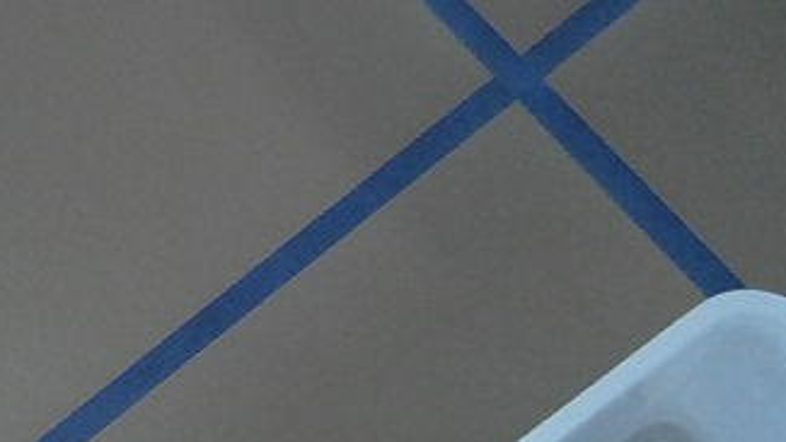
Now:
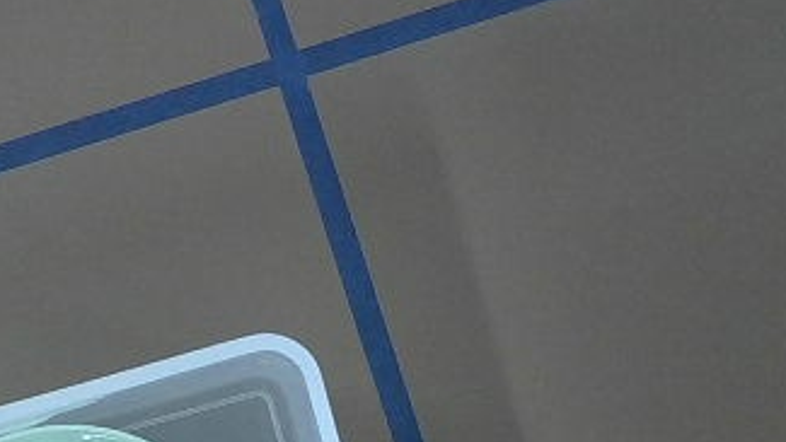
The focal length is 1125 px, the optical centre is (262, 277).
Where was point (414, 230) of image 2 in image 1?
[749, 188]
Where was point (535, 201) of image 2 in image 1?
out of view
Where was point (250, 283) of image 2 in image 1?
[585, 323]
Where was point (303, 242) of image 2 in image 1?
[625, 253]
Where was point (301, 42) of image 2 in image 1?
[520, 46]
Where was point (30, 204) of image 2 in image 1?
[295, 333]
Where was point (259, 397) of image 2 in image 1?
out of view
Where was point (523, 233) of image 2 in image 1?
out of view
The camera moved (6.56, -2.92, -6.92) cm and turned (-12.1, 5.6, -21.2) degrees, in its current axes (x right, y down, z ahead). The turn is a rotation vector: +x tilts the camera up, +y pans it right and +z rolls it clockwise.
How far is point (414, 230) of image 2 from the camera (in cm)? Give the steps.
Same point in image 1: (749, 188)
Lens distortion: small
Corrected for the turn = (749, 188) rotated by (12.1, -5.6, 21.2) degrees = (677, 118)
Disparity in x = 677 − 414 = 263 px
Pixels from centre = 677 − 262 = 415 px
Depth = (focal length × move right − pixels from centre × move ahead) / disparity = (1125 × 6.56 − 415 × (-6.92)) / 263 = (7380 − (-2871.8)) / 263 = 10251.8 / 263 = 39.0 cm
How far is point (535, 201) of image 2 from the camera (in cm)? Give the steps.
Same point in image 1: out of view, so can't triangulate
Estimated depth ≈ 39.3 cm
